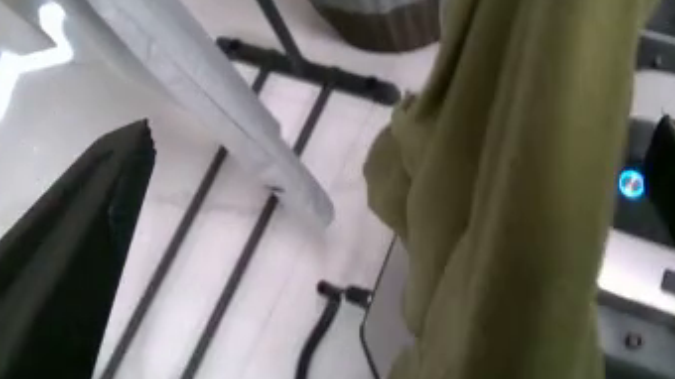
what depth is the point at x=10, y=52 at
Answer in feet. around 4.7 feet
Find the depth of the point at x=405, y=84. Answer in feet. around 4.0 feet
I want to know how far the point at x=205, y=262 is from the camera. Answer in feet. around 3.9 feet
